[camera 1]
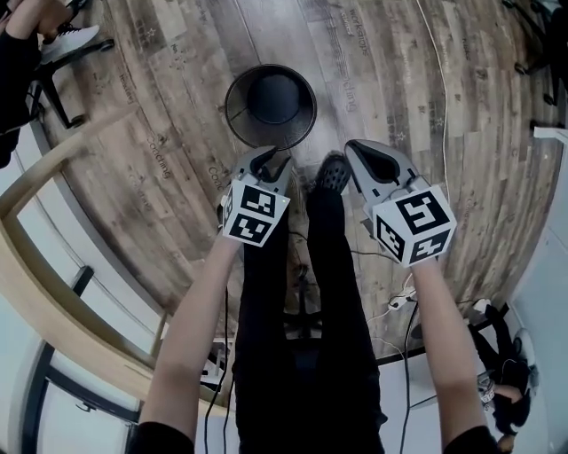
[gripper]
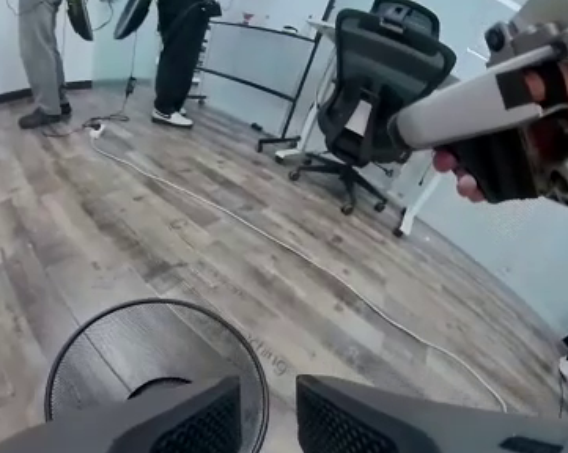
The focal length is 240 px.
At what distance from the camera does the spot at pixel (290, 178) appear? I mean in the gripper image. 56.8 in.
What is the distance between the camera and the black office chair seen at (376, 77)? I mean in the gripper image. 38.3 in.
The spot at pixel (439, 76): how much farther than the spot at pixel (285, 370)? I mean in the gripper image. 11.0 in.
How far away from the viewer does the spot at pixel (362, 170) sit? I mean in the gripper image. 70.5 in.
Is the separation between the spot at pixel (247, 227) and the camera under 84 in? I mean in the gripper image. Yes.
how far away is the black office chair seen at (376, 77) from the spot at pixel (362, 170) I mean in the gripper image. 34.3 in.
